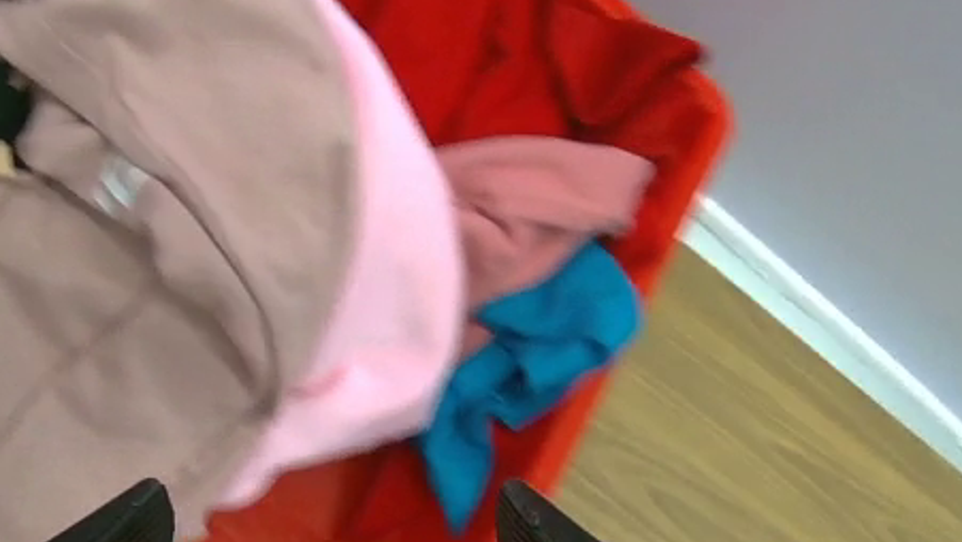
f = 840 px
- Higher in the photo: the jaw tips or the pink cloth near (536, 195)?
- In the photo, the pink cloth near (536, 195) appears higher than the jaw tips.
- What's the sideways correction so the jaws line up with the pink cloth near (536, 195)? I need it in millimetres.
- The sideways correction needed to align the end effector with the pink cloth near (536, 195) is 66 mm right.
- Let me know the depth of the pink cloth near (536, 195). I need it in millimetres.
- The distance from the camera to the pink cloth near (536, 195) is 286 mm.
